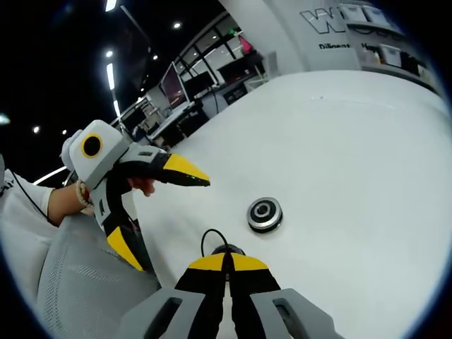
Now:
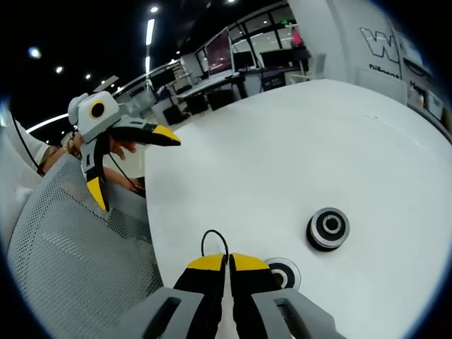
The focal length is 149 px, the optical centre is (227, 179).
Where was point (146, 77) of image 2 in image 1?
[119, 121]
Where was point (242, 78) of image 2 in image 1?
[200, 104]
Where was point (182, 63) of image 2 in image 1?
[149, 99]
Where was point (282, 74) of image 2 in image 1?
[241, 84]
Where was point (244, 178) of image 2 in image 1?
[204, 195]
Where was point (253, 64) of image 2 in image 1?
[214, 83]
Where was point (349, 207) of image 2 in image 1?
[288, 192]
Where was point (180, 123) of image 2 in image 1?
hidden
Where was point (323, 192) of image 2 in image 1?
[264, 186]
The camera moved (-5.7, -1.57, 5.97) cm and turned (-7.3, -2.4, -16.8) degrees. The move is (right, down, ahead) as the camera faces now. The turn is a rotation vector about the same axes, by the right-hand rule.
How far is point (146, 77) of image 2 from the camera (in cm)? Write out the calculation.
Same point in image 1: (119, 121)
Lens distortion: too large to triangulate
Depth by eye ~ 395.7 cm
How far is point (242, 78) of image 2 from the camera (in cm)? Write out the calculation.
Same point in image 1: (200, 104)
Lens distortion: too large to triangulate
Depth by eye ~ 61.9 cm
